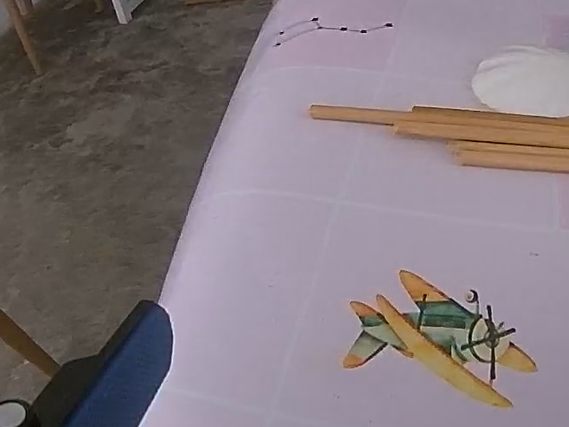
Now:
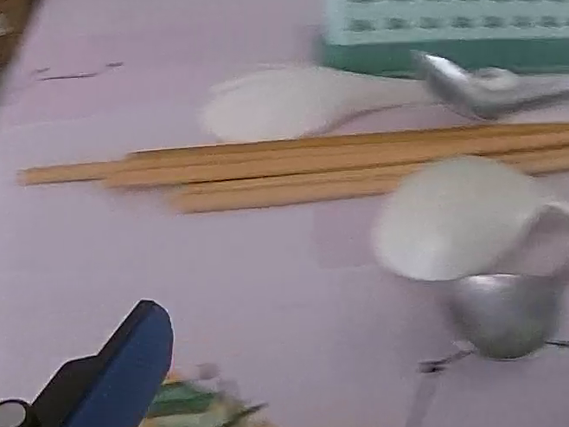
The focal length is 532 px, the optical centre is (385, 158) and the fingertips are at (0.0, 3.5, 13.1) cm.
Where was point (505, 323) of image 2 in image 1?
out of view
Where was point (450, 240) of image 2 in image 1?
out of view
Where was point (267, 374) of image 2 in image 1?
[520, 306]
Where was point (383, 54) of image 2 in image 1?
out of view
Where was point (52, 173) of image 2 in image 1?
[337, 112]
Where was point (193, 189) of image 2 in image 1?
[467, 146]
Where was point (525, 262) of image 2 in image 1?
out of view
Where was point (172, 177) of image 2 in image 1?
[449, 133]
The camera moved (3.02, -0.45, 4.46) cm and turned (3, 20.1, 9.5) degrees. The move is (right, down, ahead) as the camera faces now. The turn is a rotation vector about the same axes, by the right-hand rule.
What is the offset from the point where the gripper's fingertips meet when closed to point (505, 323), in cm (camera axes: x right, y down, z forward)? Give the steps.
In image 1: out of view, so can't triangulate
Estimated depth ~ 16.2 cm
Right of the camera ~ 3.8 cm
Down from the camera ~ 5.3 cm
From the fingertips = (right, down, depth) - fingertips = (3.8, 5.3, 16.2) - (0.0, 3.5, 13.1) = (3.8, 1.8, 3.1) cm
Is that point where the fingertips would close? no
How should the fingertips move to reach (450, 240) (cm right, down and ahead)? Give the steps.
In image 1: out of view, so can't triangulate
Estimated depth ~ 19.4 cm
Right of the camera = (x - centre x) * depth / focal length = (450 - 385) * 19.4 / 532 = 2.4 cm
Down from the camera = (y - centre y) * depth / focal length = (240 - 158) * 19.4 / 532 = 3.0 cm
From the fingertips = (right, down, depth) - fingertips = (2.4, 3.0, 19.4) - (0.0, 3.5, 13.1) = (2.4, -0.5, 6.3) cm
Is that point where the fingertips would close? no
